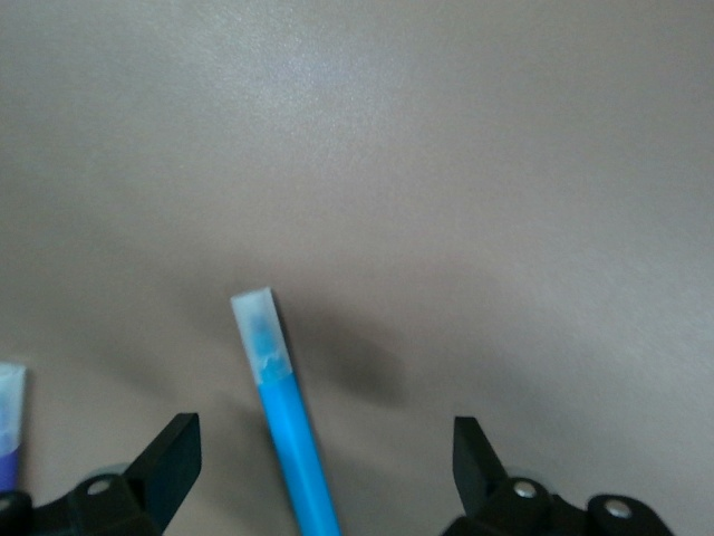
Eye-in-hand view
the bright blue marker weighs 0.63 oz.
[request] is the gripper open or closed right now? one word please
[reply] open
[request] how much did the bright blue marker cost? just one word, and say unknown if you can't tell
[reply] unknown
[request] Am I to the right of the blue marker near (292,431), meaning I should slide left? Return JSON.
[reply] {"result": true}
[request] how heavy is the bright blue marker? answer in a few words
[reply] 0.63 oz
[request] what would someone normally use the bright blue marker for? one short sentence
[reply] it's used for drawing or writing.
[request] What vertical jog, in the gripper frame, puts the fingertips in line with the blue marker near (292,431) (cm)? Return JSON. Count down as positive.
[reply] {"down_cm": 0.5}
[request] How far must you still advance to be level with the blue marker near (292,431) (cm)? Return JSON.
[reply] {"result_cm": 0.7}
